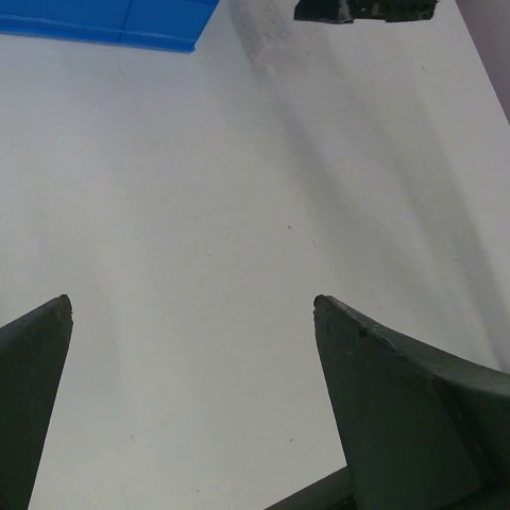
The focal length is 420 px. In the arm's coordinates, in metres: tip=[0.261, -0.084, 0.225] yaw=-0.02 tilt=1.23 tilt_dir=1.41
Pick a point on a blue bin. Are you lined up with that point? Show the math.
Blue bin: pixel (151, 23)
Where the gripper would land if it went straight down: (96, 358)
Gap right in the picture ≈ 0.026 m
Gap up in the picture ≈ 0.325 m
Picture right, in the arm's axes = (cos(yaw), sin(yaw)) = (cos(-0.02), sin(-0.02)) = (1.000, -0.020)
Picture up, in the arm's axes = (-sin(yaw), cos(yaw)) = (0.020, 1.000)
Move = gap right × picture right + gap up × picture up = 0.026 × (1.000, -0.020) + 0.325 × (0.020, 1.000) = (0.033, 0.324) m
Target = tip + move = (0.261, -0.084) + (0.033, 0.324) = (0.294, 0.240) m
Length of the move = √(0.033² + 0.324²) = 0.326 m
Lined up (within 0.02 m)? 0.326 ≥ 0.02, so no
